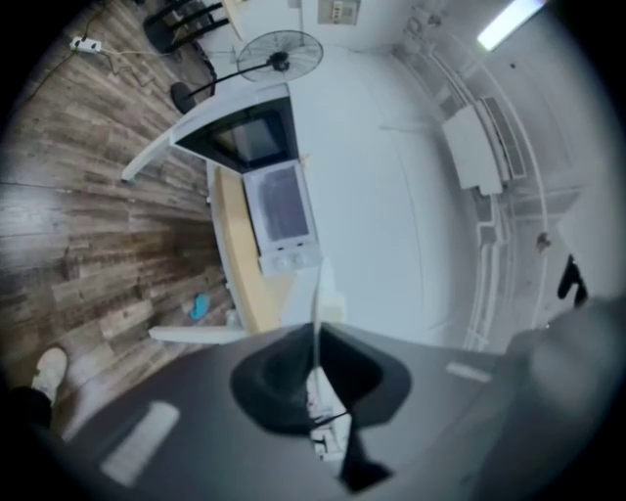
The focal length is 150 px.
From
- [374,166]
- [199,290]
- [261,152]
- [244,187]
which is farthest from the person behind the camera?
[374,166]

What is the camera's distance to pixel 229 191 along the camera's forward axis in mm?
428

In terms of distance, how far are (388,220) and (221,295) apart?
6.058 feet

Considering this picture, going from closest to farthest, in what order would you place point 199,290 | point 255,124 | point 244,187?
point 255,124
point 244,187
point 199,290

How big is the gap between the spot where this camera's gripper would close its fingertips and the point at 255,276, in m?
0.45

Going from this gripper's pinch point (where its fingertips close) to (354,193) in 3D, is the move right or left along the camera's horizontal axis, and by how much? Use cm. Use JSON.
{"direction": "right", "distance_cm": 40.4}

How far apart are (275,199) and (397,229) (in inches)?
55.43

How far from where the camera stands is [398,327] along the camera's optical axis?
1.59 meters

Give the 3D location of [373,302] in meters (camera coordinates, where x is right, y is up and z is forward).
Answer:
(0.659, -0.596, 1.536)

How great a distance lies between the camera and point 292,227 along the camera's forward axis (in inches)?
22.01

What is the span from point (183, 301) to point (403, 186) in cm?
228.3

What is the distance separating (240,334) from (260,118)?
0.63 metres

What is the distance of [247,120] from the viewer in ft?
0.70

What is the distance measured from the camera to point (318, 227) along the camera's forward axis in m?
1.45

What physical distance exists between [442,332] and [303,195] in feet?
8.83

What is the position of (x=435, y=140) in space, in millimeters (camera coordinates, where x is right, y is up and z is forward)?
(1662, 1498, 1396)

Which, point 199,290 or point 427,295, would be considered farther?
point 427,295

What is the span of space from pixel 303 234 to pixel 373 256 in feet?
3.77

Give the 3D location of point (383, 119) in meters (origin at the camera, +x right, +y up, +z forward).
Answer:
(0.843, 1.573, 1.345)

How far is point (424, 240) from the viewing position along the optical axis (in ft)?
4.92

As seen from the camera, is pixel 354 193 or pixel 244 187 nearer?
pixel 244 187

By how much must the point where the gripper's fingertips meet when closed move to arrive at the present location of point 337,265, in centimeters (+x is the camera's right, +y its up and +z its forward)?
(23.4, -11.0, 138.0)

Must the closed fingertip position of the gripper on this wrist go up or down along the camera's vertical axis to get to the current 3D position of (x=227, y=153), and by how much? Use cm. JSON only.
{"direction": "up", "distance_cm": 30.6}

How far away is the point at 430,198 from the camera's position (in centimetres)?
145.9

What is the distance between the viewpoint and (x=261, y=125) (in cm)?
24.7

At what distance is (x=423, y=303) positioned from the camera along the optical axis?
1.57m

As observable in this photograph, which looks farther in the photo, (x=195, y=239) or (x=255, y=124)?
(x=195, y=239)
